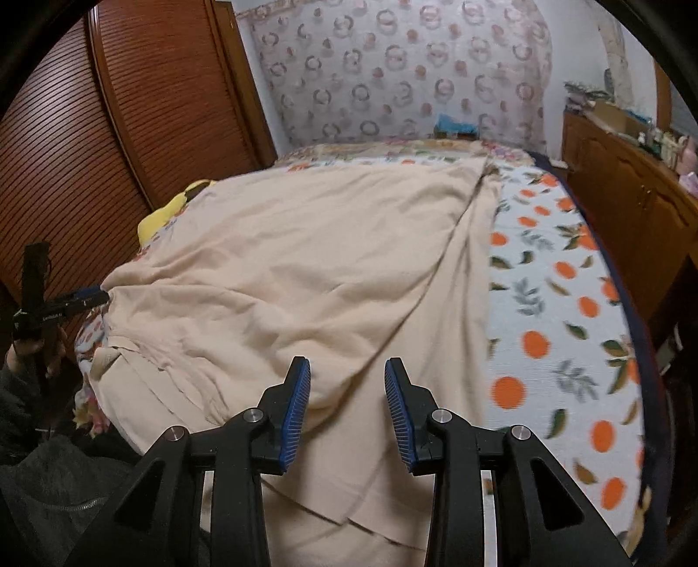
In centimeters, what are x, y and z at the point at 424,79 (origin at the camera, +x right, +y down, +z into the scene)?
(56.4, -158.0, 142.8)

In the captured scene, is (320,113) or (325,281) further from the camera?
(320,113)

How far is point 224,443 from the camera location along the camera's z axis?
6.5cm

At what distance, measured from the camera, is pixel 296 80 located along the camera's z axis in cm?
165.5

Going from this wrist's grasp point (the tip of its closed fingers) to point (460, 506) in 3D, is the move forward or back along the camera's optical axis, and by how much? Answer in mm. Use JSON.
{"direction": "back", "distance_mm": 84}

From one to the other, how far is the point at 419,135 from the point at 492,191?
6.350 ft

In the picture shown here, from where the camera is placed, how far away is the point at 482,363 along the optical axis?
14.1cm

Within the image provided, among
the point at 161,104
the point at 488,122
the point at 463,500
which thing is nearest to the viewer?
the point at 463,500

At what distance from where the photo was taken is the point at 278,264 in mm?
225

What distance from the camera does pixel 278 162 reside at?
4.679 ft

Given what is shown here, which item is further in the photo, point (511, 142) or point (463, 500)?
point (511, 142)

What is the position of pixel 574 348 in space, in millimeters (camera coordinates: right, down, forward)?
(152, 34, 130)

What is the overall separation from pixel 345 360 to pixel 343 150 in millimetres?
1489

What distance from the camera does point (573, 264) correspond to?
0.173 m

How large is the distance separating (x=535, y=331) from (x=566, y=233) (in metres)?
0.138

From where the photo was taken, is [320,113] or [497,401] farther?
[320,113]

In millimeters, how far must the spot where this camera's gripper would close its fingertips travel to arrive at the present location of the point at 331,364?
23

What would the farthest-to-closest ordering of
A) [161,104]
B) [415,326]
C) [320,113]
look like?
[320,113]
[161,104]
[415,326]

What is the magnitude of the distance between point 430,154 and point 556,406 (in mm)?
1295

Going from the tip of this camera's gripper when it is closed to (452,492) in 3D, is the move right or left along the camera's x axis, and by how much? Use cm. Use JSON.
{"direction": "right", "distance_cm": 2.4}

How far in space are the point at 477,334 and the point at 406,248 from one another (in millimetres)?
92

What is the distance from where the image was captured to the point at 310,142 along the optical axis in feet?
6.832

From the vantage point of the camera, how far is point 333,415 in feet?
0.454

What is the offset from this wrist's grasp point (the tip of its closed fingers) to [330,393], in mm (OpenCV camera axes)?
(-10, 13, 5)

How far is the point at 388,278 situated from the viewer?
0.188 metres

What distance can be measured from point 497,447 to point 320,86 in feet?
7.758

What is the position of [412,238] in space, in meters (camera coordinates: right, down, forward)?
(0.056, -0.050, 0.221)
